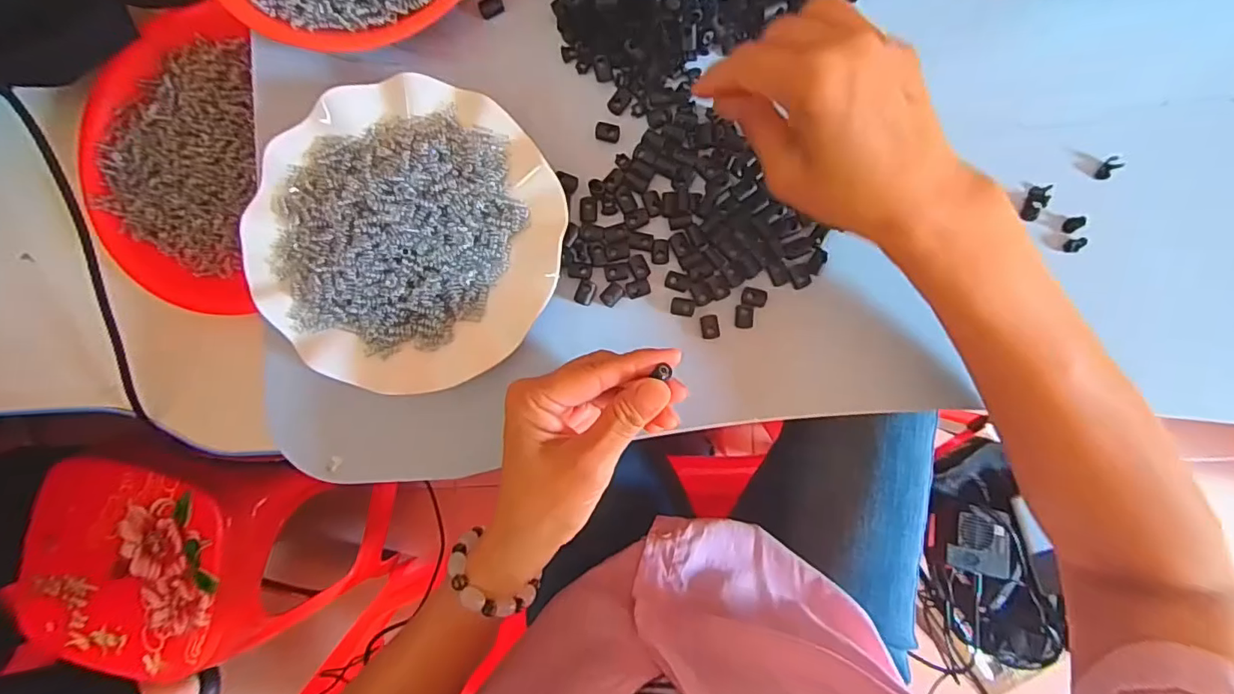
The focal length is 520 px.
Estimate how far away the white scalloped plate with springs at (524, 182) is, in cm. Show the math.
Edge pixels: (240, 223), (568, 223)
Real span ≈ 19.9 cm
Span in the image = 568 − 240 = 328 px
Depth = focal length × real span ÷ span in the image = 520 × 19.9 ÷ 328 = 31.5 cm
